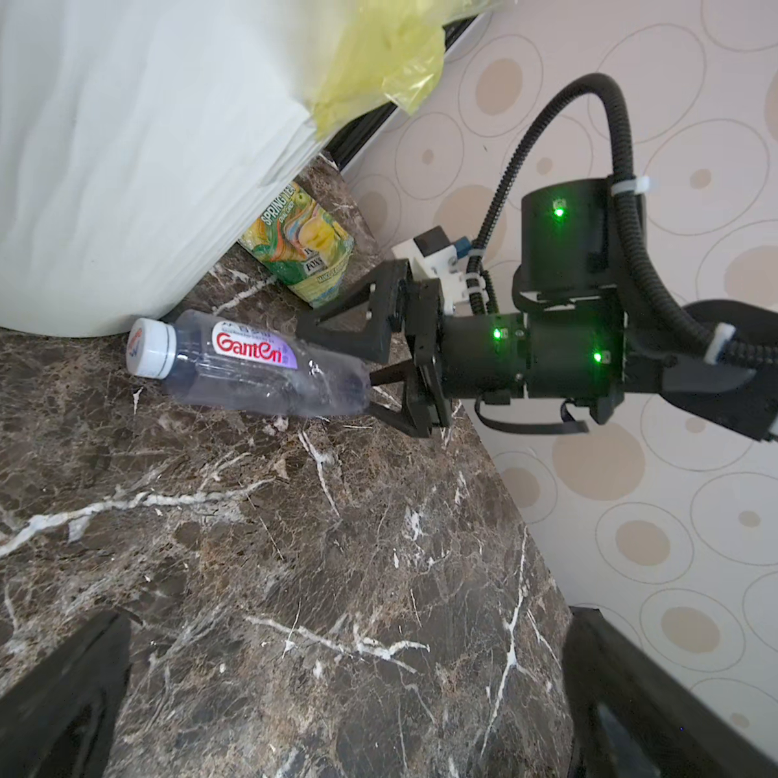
If the camera's view of one object were obstructed by the other after lining them up, which would be getting obstructed, the green-yellow snack packet at (295, 238) or the bottle at (222, 363)?
The green-yellow snack packet
Would the lens need a shorter focus distance for the green-yellow snack packet at (295, 238) than for the bottle at (222, 363)?
No
